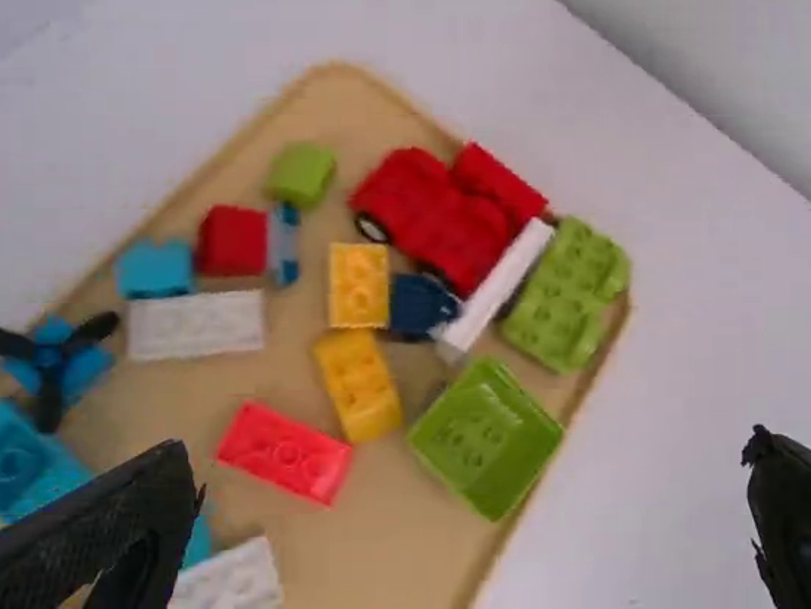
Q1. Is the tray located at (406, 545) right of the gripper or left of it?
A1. Left

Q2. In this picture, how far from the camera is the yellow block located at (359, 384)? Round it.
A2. Approximately 31 cm

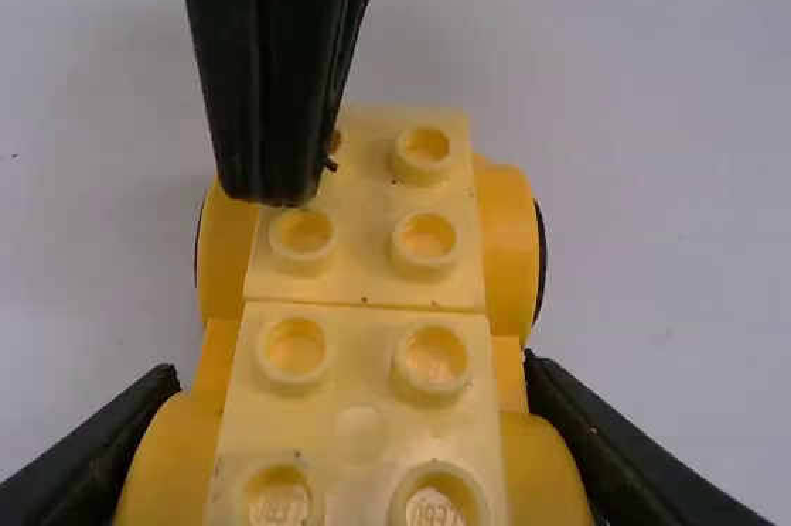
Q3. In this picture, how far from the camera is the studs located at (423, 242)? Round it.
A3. Approximately 8 cm

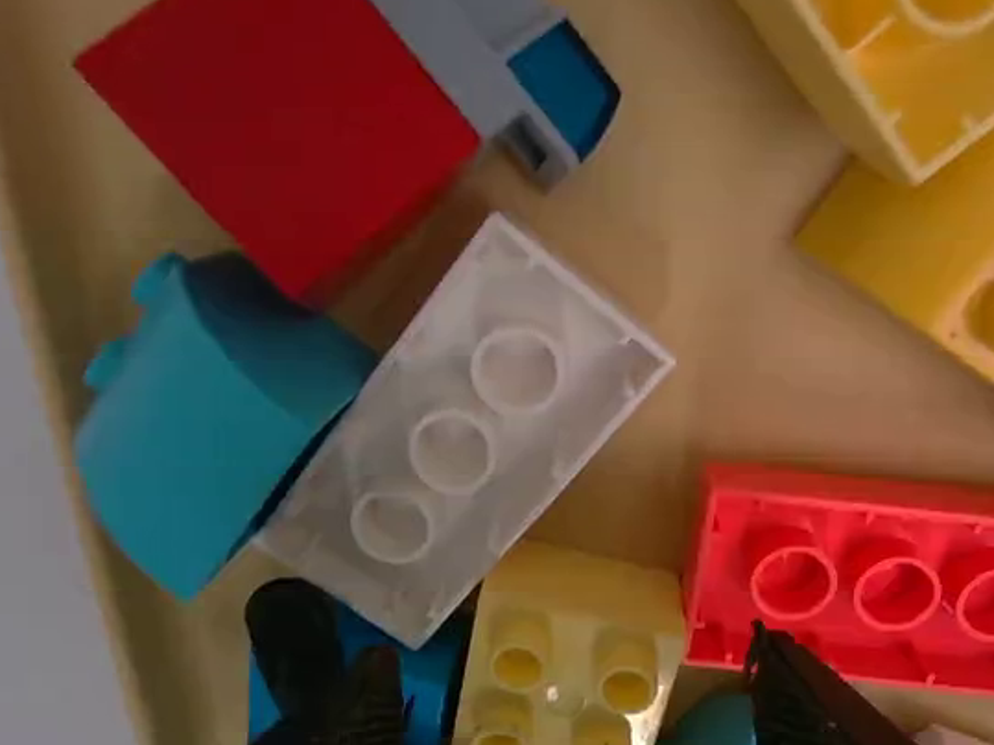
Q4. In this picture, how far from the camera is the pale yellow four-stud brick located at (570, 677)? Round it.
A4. Approximately 11 cm

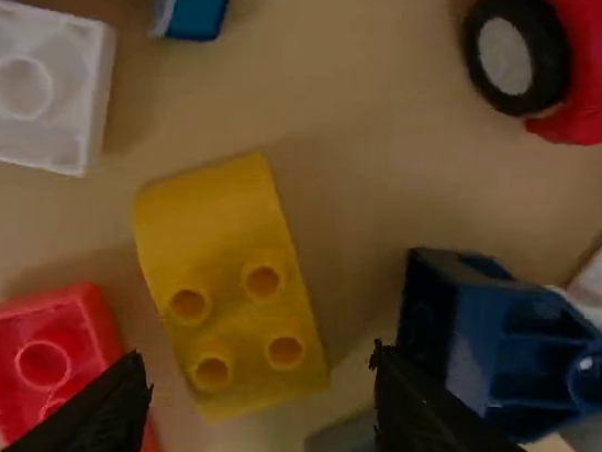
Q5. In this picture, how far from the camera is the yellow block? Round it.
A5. Approximately 9 cm

